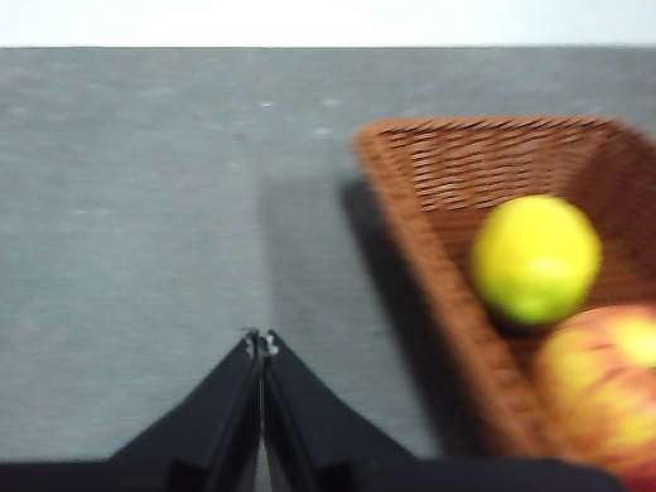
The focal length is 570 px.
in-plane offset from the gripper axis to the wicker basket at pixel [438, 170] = 119 millimeters to the right / 24 millimeters down
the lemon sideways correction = 127 millimeters to the right
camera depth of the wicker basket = 387 millimeters
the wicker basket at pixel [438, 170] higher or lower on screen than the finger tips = higher
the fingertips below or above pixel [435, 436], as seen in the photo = above
